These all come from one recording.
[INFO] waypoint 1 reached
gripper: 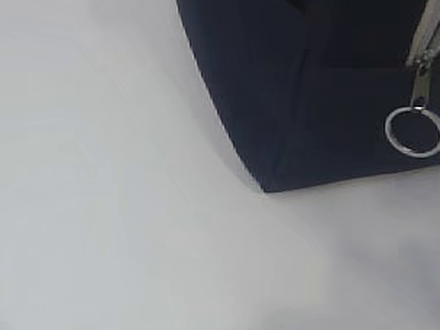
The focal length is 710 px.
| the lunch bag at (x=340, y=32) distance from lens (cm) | 33.5 |
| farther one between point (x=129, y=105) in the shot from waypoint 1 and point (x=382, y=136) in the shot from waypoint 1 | point (x=129, y=105) in the shot from waypoint 1 |
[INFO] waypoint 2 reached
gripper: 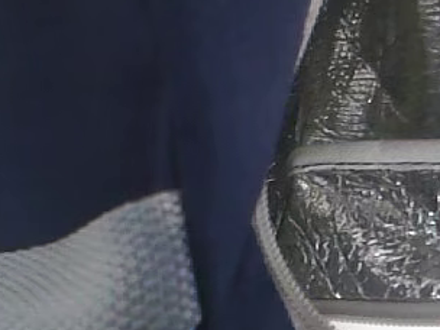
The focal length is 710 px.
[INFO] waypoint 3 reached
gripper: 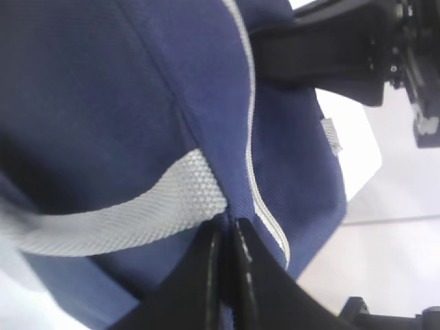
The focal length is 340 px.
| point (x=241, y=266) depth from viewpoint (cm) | 8.6 |
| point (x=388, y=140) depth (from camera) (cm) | 82.3 |
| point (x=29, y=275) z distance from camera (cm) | 26.7 |
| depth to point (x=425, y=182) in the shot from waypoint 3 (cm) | 79.0 |
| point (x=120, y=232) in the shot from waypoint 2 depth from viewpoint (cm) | 10.5 |
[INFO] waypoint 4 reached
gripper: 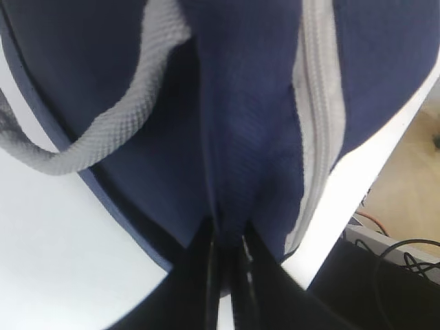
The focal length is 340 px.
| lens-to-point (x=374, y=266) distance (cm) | 65.4 |
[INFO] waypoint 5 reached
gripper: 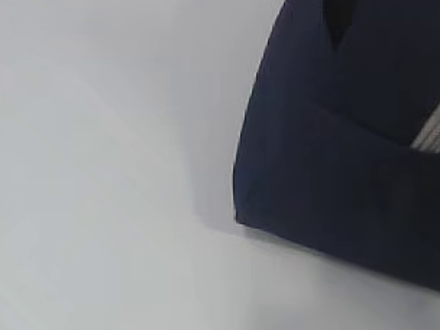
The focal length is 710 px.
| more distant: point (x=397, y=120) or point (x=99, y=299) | point (x=99, y=299) |
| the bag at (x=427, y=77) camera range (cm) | 29.5 |
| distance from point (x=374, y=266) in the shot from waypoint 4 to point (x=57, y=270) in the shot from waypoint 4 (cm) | 58.1 |
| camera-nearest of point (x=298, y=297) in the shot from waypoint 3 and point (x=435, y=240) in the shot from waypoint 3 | point (x=298, y=297) in the shot from waypoint 3 |
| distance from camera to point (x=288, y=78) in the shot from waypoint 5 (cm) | 35.0 |
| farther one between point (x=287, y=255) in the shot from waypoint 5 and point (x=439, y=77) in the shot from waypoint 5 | point (x=287, y=255) in the shot from waypoint 5 |
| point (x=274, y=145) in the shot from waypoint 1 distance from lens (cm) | 38.9 |
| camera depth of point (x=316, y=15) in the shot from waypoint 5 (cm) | 33.1 |
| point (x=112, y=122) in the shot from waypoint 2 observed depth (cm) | 11.2 |
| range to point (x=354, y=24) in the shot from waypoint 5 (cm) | 30.2 |
